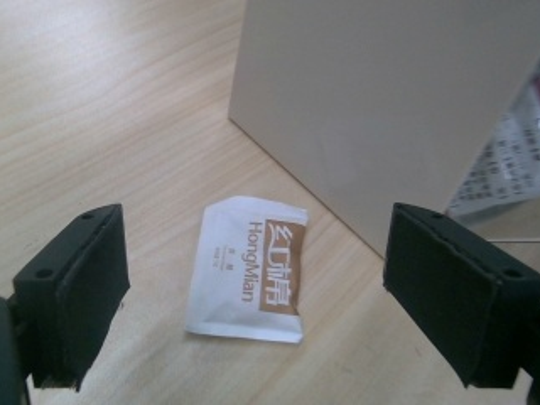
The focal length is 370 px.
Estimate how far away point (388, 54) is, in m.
0.12
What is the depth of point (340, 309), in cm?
16.3
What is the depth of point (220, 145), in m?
0.20
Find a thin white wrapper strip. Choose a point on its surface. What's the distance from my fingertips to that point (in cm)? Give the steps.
Where the fingertips would meet: at (250, 227), depth ≈ 11.4 cm
Thin white wrapper strip: at (247, 262), depth ≈ 16.3 cm
Forward = object depth − fingertip depth = 16.3 − 11.4 = 4.9 cm
Right of the fingertips ≈ 0.3 cm
Down from the fingertips ≈ 1.9 cm
Distance = √(forward² + right² + down²) = √(4.9² + 0.3² + 1.9²) = 5.3 cm
